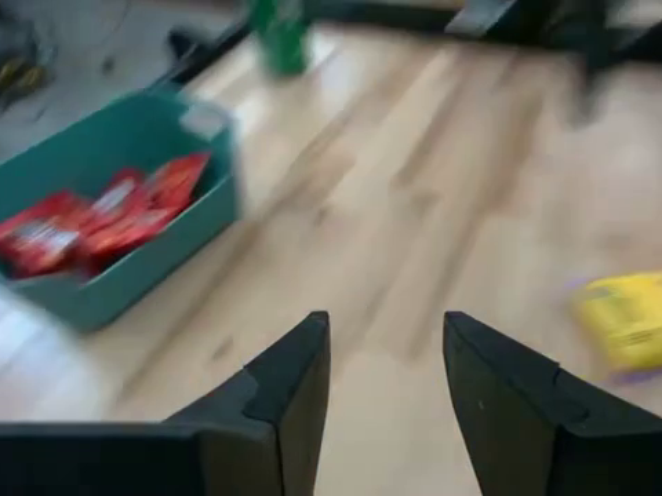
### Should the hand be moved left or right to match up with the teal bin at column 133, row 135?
Left

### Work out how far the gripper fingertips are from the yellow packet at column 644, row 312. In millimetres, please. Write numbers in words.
Two hundred thirty-seven millimetres

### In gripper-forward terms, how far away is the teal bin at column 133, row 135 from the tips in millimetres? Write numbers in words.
Three hundred twenty-seven millimetres

